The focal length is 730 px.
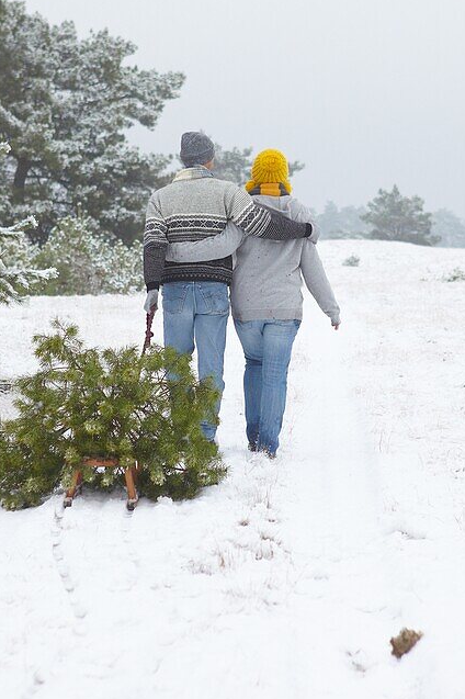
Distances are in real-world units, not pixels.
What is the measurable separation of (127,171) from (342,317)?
15.2 meters

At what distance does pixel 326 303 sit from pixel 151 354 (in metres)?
1.63

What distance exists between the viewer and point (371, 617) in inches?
136

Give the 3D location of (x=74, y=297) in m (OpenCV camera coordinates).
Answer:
(-4.05, -1.33, 18.58)

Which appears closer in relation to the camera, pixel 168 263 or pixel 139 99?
pixel 168 263

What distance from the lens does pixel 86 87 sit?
28240 millimetres

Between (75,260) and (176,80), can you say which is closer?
(75,260)

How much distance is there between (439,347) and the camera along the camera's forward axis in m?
11.6

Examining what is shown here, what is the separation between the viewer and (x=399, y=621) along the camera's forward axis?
3.41 meters

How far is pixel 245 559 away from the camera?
4.00 metres

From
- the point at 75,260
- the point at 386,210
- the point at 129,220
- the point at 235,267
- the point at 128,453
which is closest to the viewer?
the point at 128,453

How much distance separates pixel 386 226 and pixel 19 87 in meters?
44.8

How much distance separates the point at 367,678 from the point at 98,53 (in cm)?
2902

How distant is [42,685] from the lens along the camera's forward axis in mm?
2930

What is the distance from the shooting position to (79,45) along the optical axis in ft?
93.4

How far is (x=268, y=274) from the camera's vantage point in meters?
5.64

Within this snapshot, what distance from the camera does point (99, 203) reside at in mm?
28277

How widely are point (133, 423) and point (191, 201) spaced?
5.69 feet

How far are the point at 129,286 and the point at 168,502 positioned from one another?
18597mm

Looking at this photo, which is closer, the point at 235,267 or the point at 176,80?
the point at 235,267

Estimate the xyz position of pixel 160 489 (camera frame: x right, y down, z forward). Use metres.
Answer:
(-0.48, 0.93, 4.98)

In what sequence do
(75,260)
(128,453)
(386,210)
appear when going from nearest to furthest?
(128,453) < (75,260) < (386,210)

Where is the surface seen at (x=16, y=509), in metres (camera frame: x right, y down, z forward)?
(-1.40, 1.03, 4.84)
